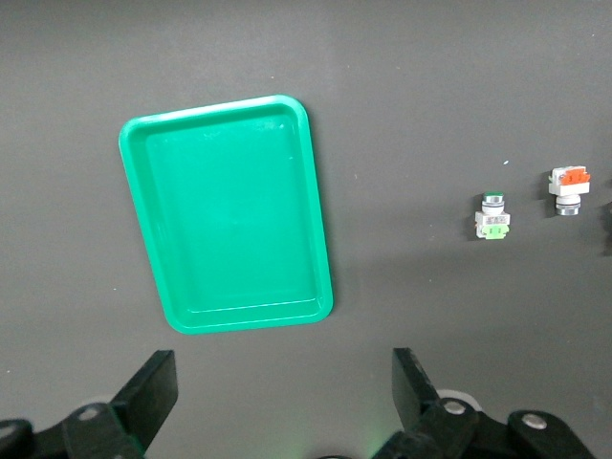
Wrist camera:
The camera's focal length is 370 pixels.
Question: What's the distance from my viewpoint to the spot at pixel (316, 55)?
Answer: roughly 19.3 in

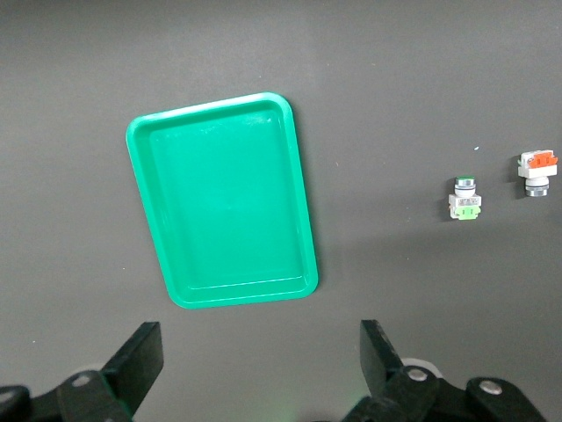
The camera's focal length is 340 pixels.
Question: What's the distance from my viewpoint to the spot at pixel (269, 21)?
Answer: roughly 19.3 in

